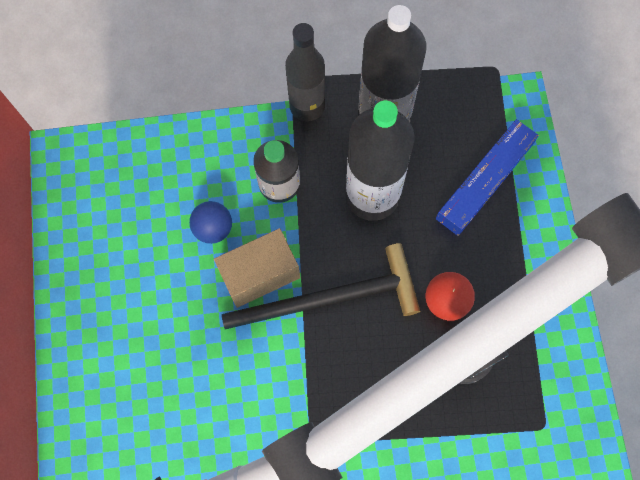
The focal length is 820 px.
### Which of the two, the ball at pixel 210,222 or the bottle at pixel 378,161, is further from the camera?
the ball

### Need depth of the spot at pixel 504,345 from the camera.
2.7ft

### What's the distance from my viewpoint to the box at pixel 486,177?
4.2ft

### Would the spot at pixel 322,105 be more than 2ft from the camera in this shot?
yes

### Next: the spot at pixel 186,468 or the spot at pixel 290,479, which is closer to the camera?
the spot at pixel 290,479

